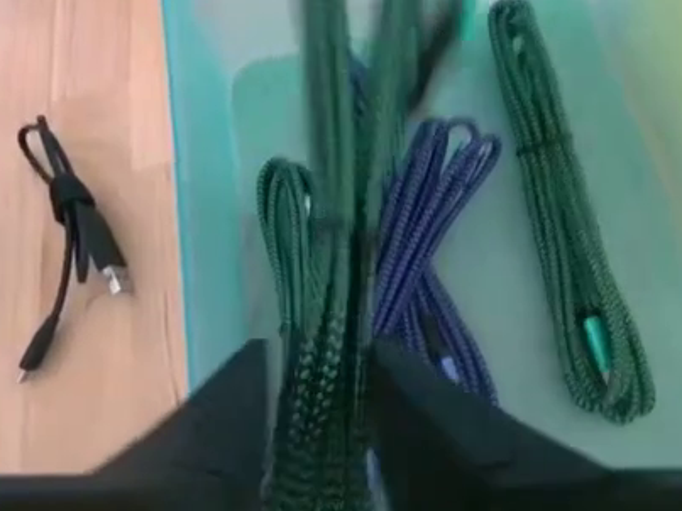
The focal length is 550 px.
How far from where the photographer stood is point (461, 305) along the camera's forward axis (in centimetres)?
21.8

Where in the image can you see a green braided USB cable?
[315,384]

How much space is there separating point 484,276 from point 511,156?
53 millimetres

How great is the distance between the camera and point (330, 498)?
10.8cm

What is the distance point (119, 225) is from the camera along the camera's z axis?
24.6cm

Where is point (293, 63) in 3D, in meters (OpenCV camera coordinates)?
(-0.024, -0.093, 0.267)

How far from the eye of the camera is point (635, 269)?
0.714 ft

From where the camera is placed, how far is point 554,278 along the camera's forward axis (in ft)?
0.69

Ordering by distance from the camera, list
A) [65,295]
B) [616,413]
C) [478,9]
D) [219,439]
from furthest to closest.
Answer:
[478,9] → [65,295] → [616,413] → [219,439]

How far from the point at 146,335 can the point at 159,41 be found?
15.9 centimetres

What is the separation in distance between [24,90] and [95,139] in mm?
62

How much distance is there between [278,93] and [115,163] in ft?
0.28

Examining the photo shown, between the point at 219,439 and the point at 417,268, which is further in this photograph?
the point at 417,268

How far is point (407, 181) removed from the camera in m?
0.21

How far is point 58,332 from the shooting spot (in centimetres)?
23.1

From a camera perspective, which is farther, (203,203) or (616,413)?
(203,203)

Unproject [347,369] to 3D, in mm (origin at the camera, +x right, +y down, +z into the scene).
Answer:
(1, 23, 113)

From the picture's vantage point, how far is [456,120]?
225 mm
